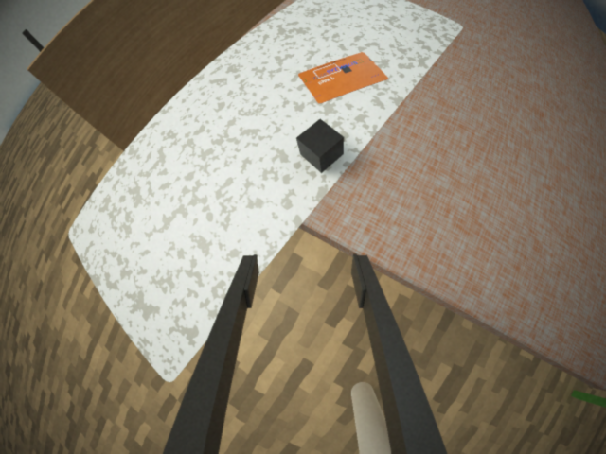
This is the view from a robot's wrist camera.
Q1. closest to cam between the cube at (320, 145) and the card at (342, 77)?
A1. cube

Q2. Depth to the spot at pixel (177, 235), please. Give it in cm. Just the number.
A2. 23.9

Q3. depth of the spot at pixel (69, 380)
Give it in cm. Just the number.
A3. 108.8

Q4. What depth would a depth sensor at the camera report for the spot at pixel (167, 314) (cm)? Just the number.
A4. 22.0

Q5. Which is further into the scene, the spot at pixel (247, 54) or the spot at pixel (60, 280)?
A5. spot at pixel (60, 280)

Q6. How far from the camera would you say the spot at pixel (198, 43) is (cm)? Just the number.
A6. 59.4

Q7. What distance is the spot at pixel (187, 228) from the camera at (cm)? Just the number.
A7. 24.0

